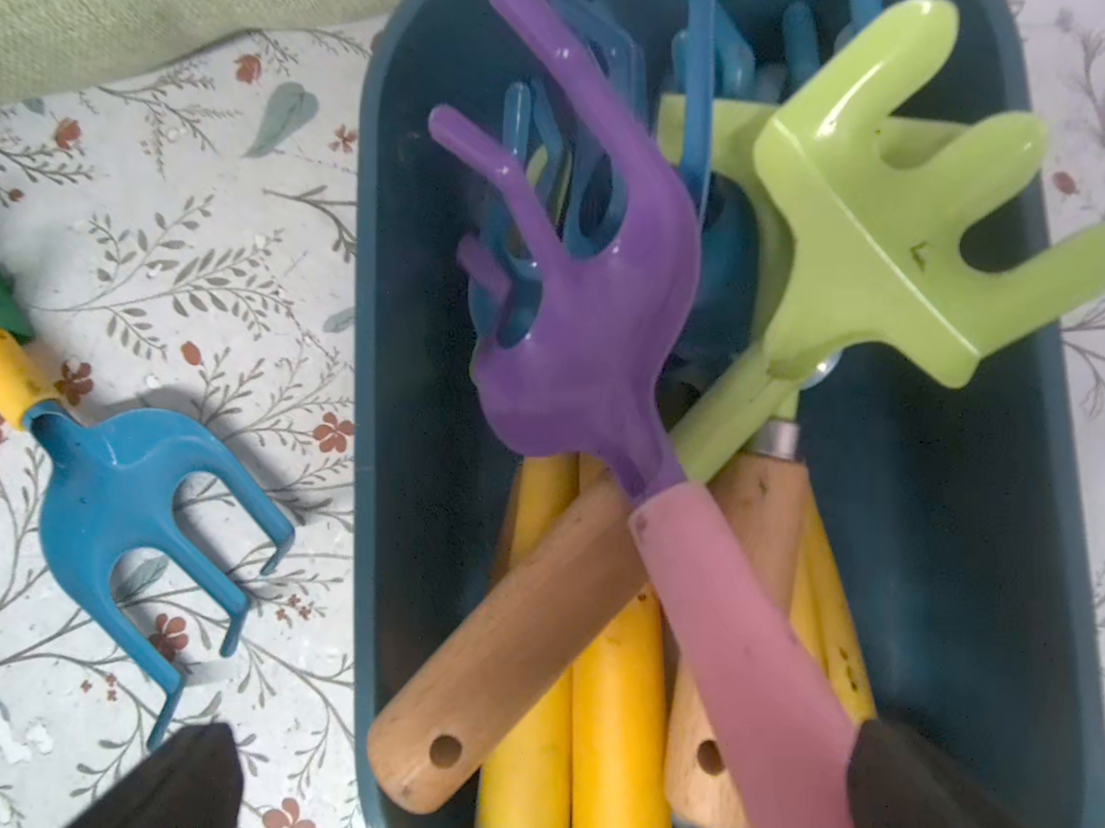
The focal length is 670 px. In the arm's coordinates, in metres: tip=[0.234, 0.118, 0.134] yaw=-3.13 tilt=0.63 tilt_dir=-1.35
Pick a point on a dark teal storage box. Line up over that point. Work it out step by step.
Dark teal storage box: at (943, 472)
Going straight down, the gripper lands at: (589, 653)
Offset right in the picture: about 0.101 m
Offset up in the picture: about 0.044 m
Picture right, in the arm's axes = (cos(yaw), sin(yaw)) = (cos(-3.13), sin(-3.13)) = (-1.000, -0.012)
Picture up, in the arm's axes = (-sin(yaw), cos(yaw)) = (0.012, -1.000)
Move = offset right * picture right + offset up * picture up = 0.101 * (-1.000, -0.012) + 0.044 * (0.012, -1.000) = (-0.100, -0.045) m
Target = tip + move = (0.234, 0.118) + (-0.100, -0.045) = (0.134, 0.073) m
Distance to move = sqrt((-0.100)^2 + (-0.045)^2) = 0.110 m
Lined up to begin with (within 0.02 m)? 0.110 >= 0.02, so no
